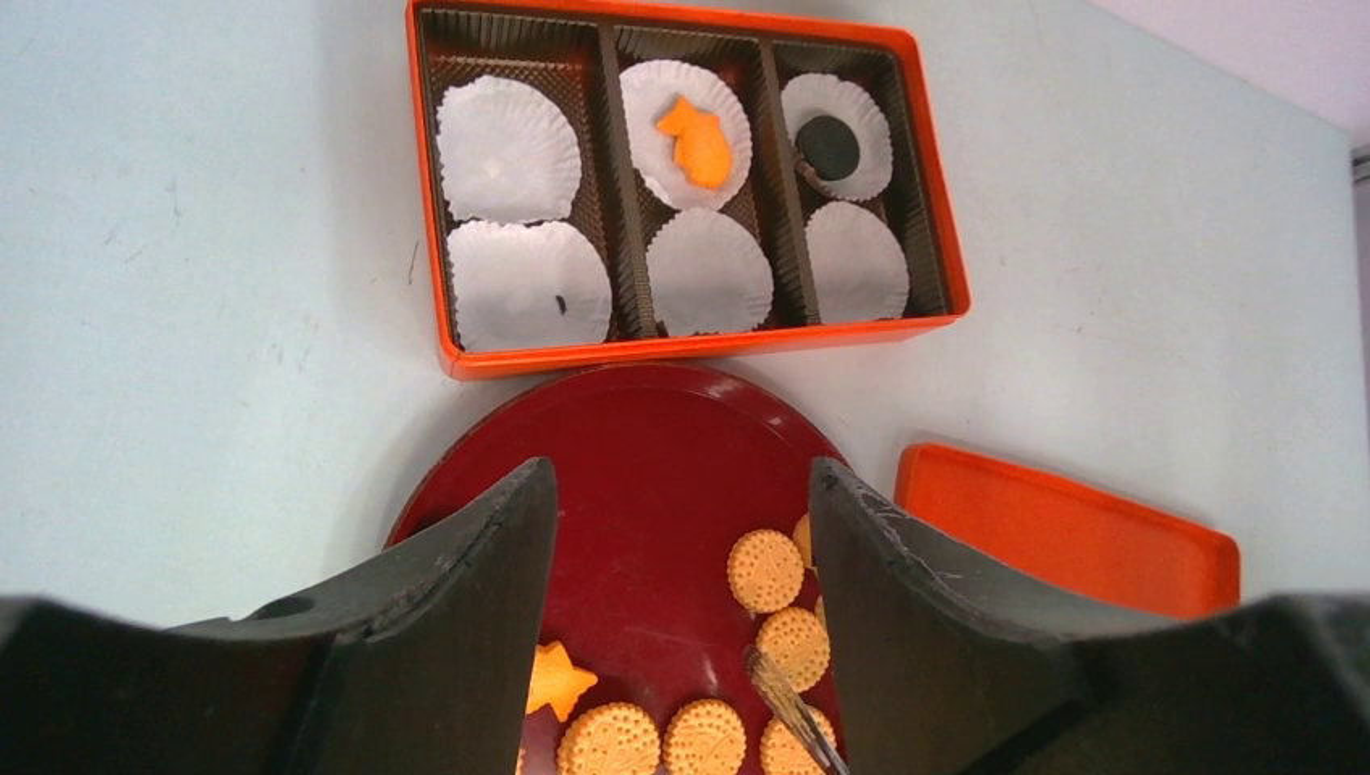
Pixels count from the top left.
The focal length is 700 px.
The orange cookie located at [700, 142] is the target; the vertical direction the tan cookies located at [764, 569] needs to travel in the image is up.
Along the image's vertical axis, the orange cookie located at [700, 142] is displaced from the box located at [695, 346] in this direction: up.
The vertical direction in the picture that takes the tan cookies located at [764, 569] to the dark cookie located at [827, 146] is up.
